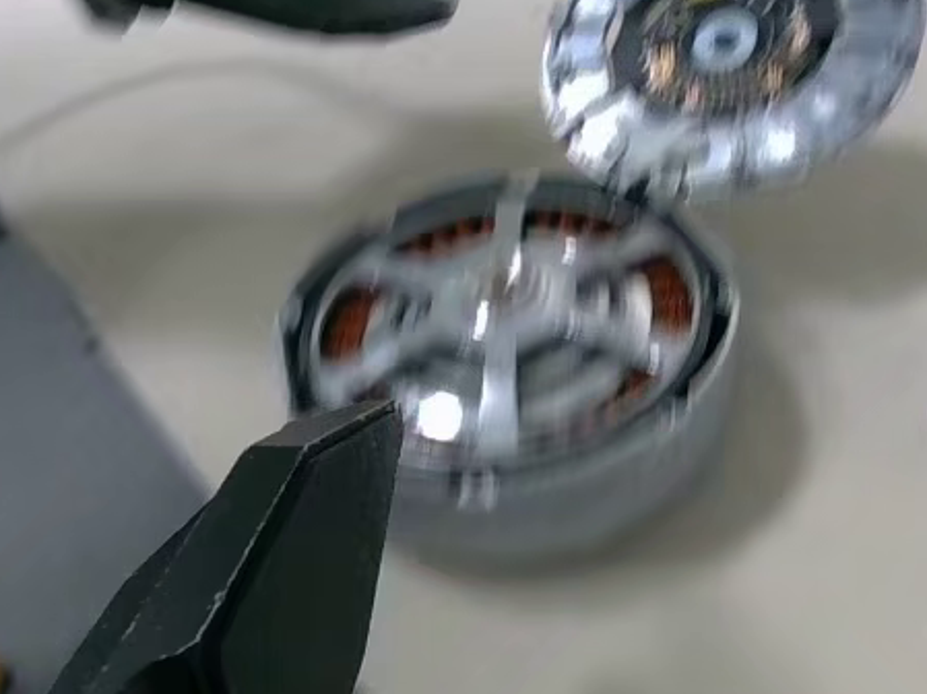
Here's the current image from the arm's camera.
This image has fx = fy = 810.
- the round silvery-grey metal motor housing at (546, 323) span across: 83 mm
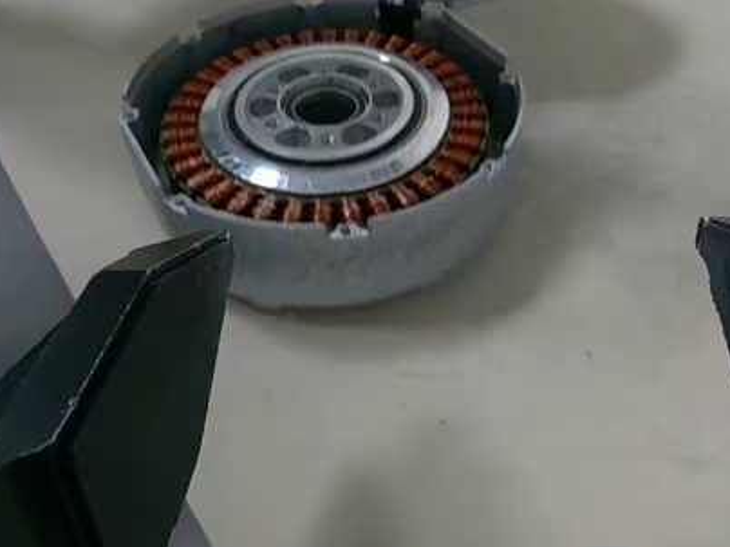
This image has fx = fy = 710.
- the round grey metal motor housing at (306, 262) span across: 84 mm
